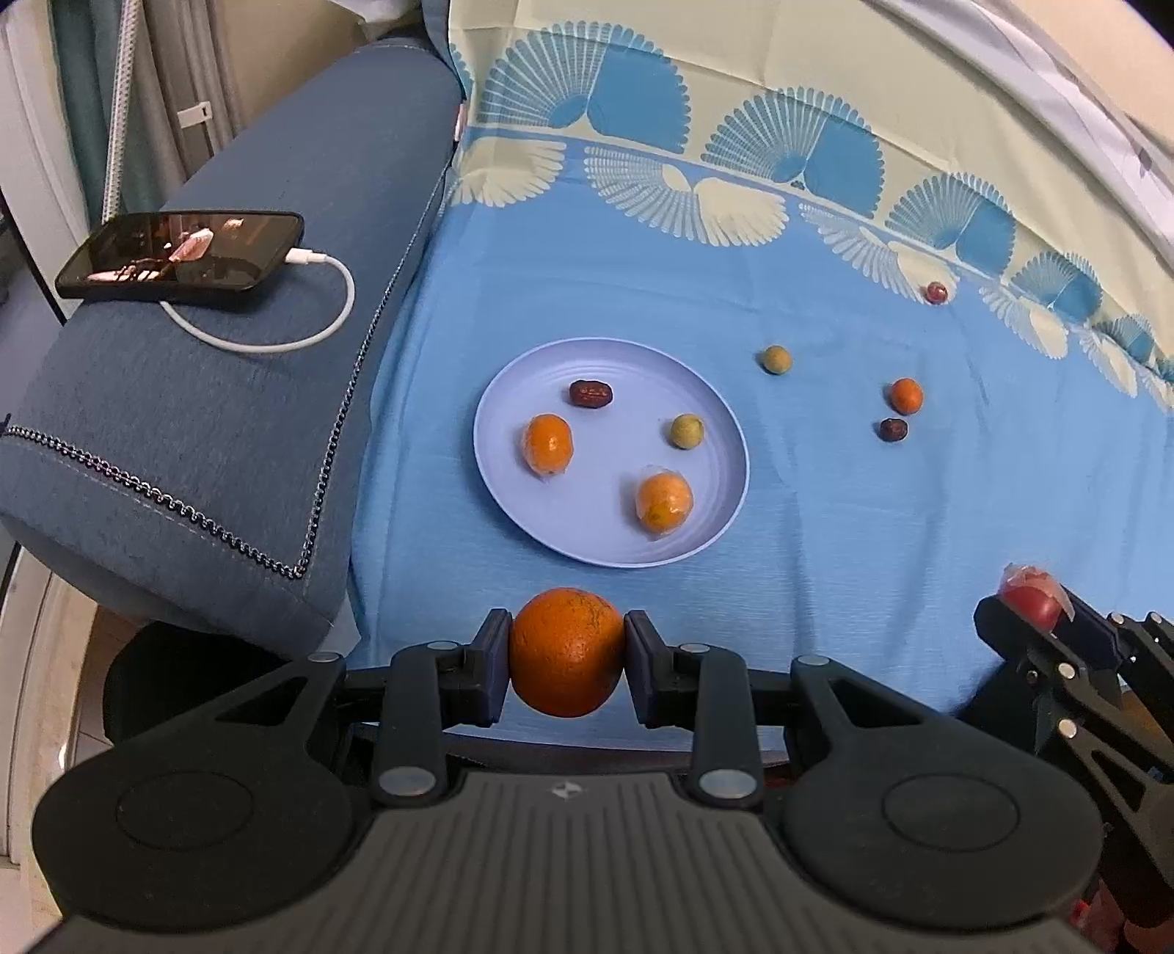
[request] Dragging both straight at the camera, does the orange fruit at <569, 634> reach it after the dark red fruit at <894, 428>?
[reply] no
[request] Counting the yellow fruit at <662, 498> and the dark red fruit at <894, 428>, how many lie further right in the image than the dark red fruit at <894, 428>: one or none?
[reply] none
[request] If x were measured rightward from the left edge, which of the dark red fruit at <894, 428> and the image centre would have the higher x, the object or the centre?
[reply] the object
